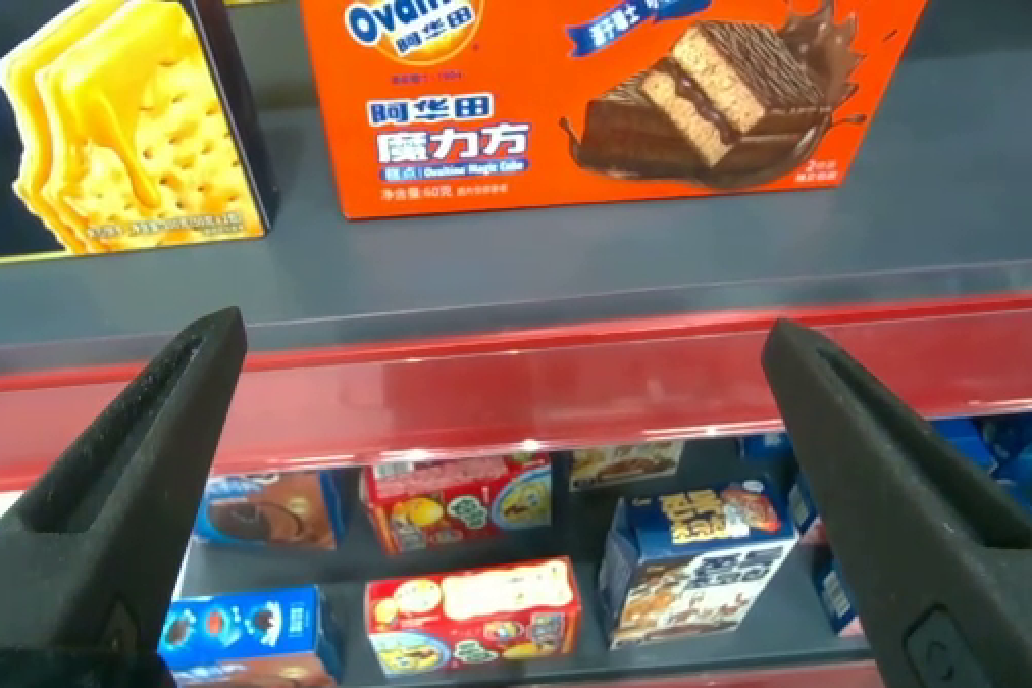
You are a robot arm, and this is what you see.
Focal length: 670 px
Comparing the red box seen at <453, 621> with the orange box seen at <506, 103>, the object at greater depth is the red box.
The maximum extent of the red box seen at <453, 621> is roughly 139 mm.
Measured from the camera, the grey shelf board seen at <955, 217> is 217 mm away.
